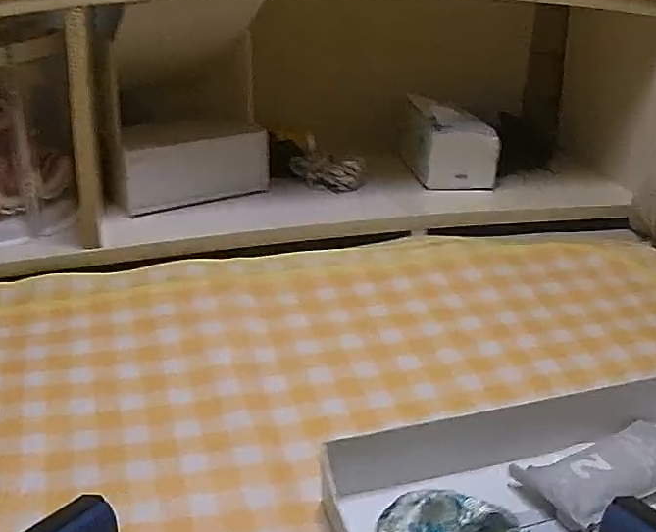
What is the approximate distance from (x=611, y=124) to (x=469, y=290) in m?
0.417

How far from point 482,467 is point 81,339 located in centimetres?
36.2

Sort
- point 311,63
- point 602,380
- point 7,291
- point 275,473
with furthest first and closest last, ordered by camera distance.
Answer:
1. point 311,63
2. point 7,291
3. point 602,380
4. point 275,473

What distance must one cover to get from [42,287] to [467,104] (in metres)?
0.659

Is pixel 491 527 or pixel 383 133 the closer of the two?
pixel 491 527

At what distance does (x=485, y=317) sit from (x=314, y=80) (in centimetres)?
44.6

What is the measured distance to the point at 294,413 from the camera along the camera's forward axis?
22.01 inches

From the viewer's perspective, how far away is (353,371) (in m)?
0.609

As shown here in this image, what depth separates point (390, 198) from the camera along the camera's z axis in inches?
34.49

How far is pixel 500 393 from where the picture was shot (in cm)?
58.7

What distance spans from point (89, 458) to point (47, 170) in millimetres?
387

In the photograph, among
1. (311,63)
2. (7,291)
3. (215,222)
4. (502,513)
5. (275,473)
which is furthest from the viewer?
(311,63)

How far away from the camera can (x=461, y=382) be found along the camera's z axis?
0.600 meters

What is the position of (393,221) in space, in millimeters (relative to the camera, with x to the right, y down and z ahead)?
(74, -50, 831)

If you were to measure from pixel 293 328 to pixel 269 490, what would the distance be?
195mm

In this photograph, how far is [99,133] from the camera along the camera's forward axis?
81.6cm

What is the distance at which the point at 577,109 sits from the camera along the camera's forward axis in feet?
3.411

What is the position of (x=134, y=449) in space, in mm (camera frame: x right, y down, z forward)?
(-143, 132, 511)

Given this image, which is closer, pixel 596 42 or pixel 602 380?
pixel 602 380

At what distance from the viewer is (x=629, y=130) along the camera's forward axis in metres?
0.926

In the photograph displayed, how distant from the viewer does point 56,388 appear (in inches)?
22.20

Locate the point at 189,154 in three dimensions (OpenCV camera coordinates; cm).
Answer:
(-15.7, -12.8, 81.6)

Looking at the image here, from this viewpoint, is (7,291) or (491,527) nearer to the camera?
(491,527)
